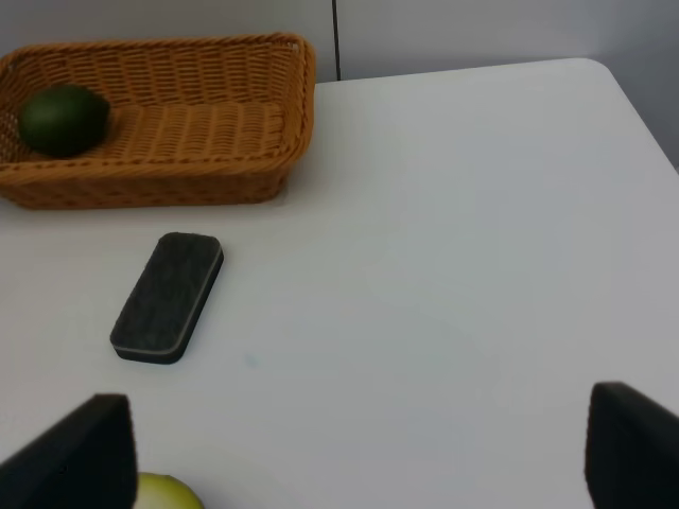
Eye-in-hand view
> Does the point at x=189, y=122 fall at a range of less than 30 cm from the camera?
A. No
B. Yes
A.
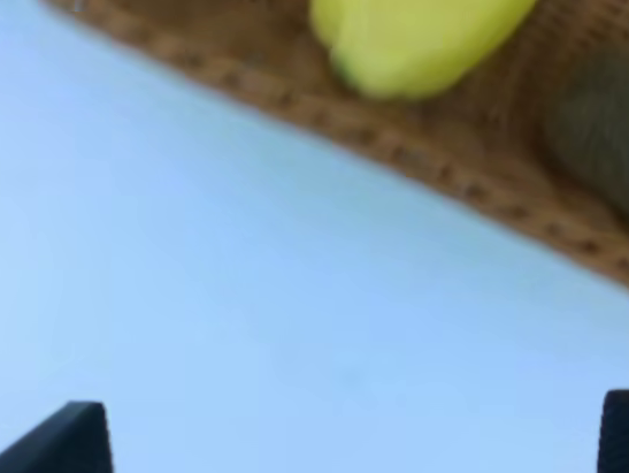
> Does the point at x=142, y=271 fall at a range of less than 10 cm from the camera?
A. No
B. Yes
A.
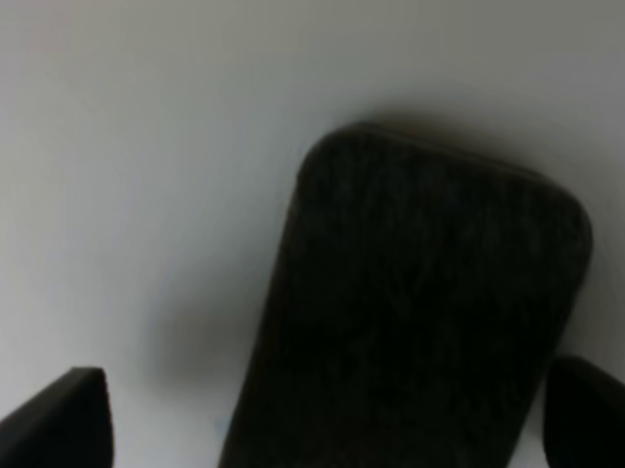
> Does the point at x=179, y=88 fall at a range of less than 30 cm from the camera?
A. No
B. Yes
B.
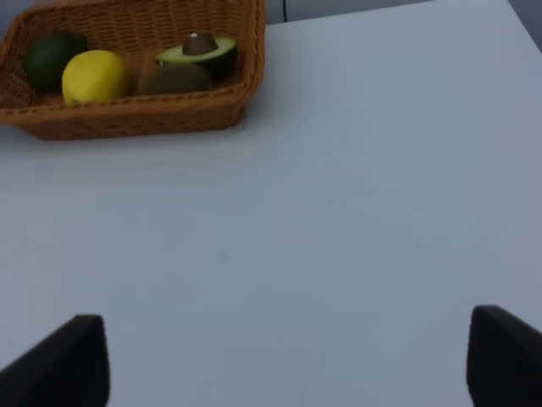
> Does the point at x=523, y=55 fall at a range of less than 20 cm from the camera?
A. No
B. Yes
A.
